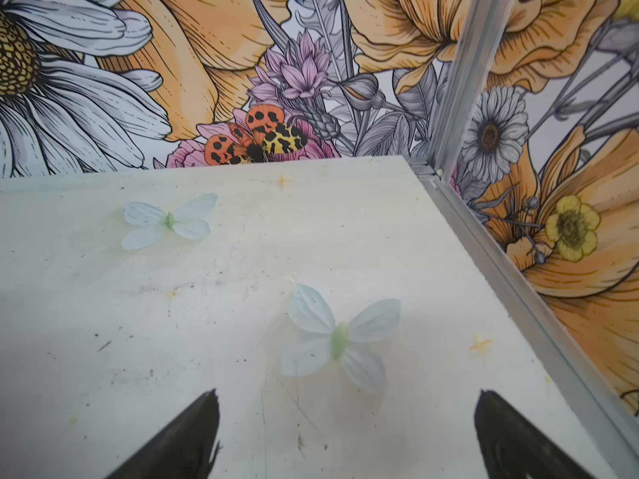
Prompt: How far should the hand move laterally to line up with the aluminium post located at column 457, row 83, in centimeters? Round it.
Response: 17 centimeters right

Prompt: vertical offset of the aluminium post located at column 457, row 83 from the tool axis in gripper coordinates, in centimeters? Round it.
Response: 12 centimeters up

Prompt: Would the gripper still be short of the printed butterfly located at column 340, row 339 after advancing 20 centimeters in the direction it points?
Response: no

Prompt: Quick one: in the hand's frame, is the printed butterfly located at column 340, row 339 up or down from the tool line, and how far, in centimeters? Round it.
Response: 8 centimeters down

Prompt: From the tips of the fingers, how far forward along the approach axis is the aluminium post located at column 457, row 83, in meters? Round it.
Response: approx. 0.40 meters

